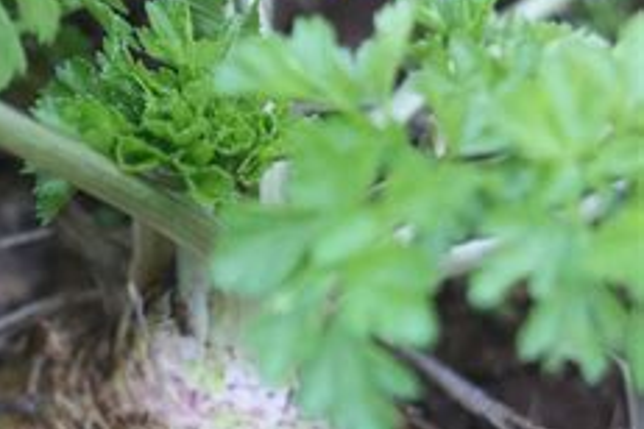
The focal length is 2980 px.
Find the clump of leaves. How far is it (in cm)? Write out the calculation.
Position in the image: (165, 110)
Edge pixels: (57, 71), (280, 151)
Apparent size = √((280 - 57)² + (151 - 71)²) = 237 px
Real size ≈ 5.0 cm
Depth = focal length · real size / apparent size = 2980 · 5.0 / 237 = 62.9 cm
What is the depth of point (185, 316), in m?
0.698
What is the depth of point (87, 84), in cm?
64.6
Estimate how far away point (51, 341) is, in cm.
74.3
